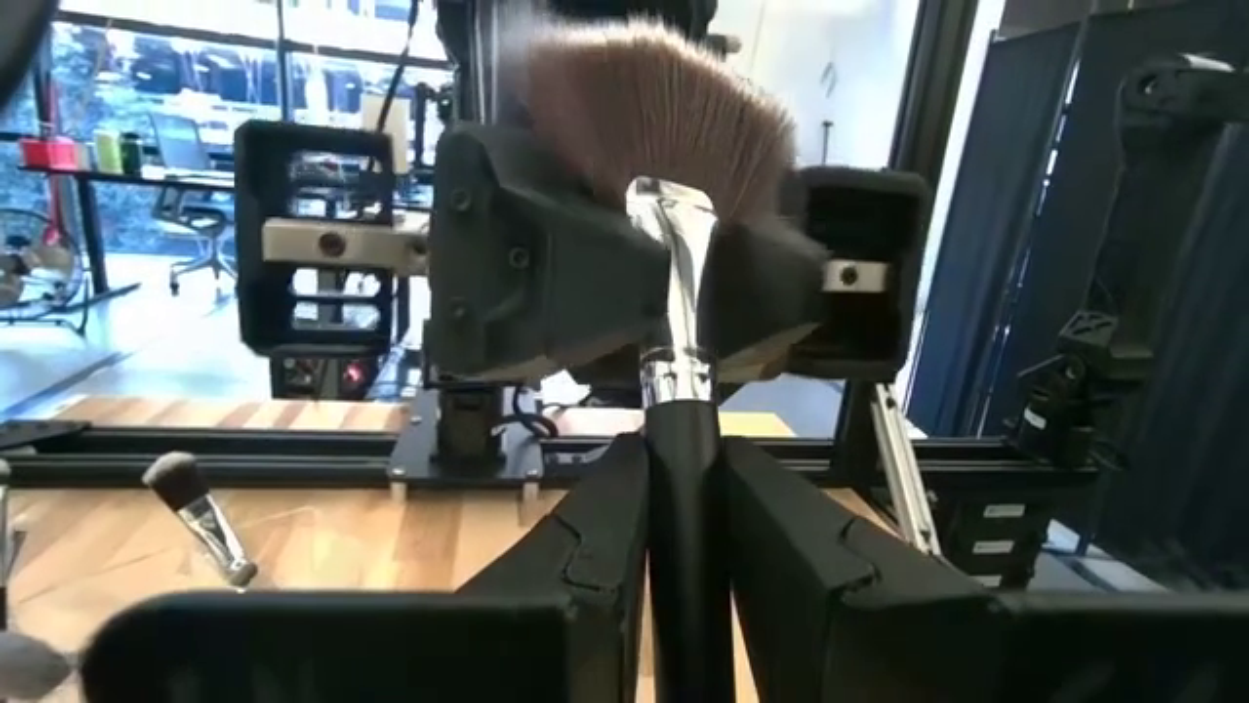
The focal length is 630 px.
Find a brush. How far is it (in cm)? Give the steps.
Position in the image: (176, 481)
Edge pixels: (159, 457), (256, 574)
Size in the image = sqrt((256 - 159)**2 + (574 - 457)**2) = 152 px
Actual size ~ 7.4 cm
Depth = focal length * actual size / size in the image = 630 * 7.4 / 152 = 30.7 cm
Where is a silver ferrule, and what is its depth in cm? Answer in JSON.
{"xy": [674, 215], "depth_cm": 11.9}
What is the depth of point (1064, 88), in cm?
231.8
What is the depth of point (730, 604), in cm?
9.4
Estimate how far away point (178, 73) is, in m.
3.56
